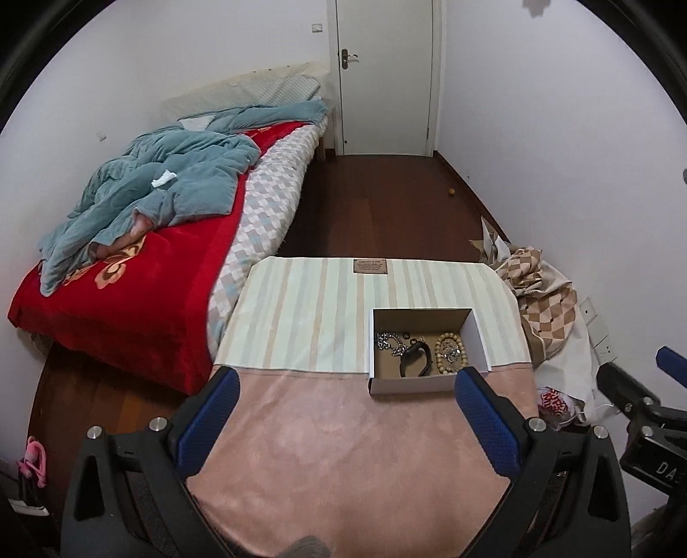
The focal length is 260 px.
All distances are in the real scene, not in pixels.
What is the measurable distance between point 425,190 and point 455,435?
1.776 metres

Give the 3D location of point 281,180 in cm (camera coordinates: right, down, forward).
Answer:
(-23.6, -41.1, 89.3)

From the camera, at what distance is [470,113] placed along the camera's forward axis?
137.5 centimetres

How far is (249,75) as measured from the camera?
1.525 metres

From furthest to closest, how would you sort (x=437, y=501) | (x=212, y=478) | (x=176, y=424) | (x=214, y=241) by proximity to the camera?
(x=214, y=241), (x=212, y=478), (x=437, y=501), (x=176, y=424)

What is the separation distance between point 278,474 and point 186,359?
35.1 centimetres

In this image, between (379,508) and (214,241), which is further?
(214,241)

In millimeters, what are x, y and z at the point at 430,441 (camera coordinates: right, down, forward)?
(129, 229, 342)

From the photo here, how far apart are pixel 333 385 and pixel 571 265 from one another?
1.026m

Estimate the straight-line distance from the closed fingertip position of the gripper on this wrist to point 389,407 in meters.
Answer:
0.302

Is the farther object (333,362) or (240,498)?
(333,362)

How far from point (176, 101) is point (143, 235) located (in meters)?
2.022

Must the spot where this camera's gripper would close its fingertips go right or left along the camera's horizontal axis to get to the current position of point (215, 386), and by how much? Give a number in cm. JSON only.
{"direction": "left", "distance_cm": 5.2}

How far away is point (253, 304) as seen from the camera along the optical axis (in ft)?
1.739

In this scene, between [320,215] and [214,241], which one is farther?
[320,215]

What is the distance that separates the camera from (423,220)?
4.970 feet

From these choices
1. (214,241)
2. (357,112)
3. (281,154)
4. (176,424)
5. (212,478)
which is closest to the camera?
(176,424)

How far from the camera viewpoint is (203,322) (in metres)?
0.472

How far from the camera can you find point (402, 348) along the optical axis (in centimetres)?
45.2

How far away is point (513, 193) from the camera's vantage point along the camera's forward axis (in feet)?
3.721

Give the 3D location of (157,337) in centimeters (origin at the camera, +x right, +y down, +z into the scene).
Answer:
(-43.5, 10.6, 49.0)

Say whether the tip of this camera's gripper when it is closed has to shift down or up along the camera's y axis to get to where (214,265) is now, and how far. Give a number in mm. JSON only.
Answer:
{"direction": "up", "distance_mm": 95}

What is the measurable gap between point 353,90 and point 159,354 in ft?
7.647

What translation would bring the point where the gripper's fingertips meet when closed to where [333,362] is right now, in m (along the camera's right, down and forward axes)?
(-0.020, 0.087, 0.310)

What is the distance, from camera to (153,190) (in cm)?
69.8

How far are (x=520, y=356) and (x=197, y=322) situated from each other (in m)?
0.643

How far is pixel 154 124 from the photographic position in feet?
5.431
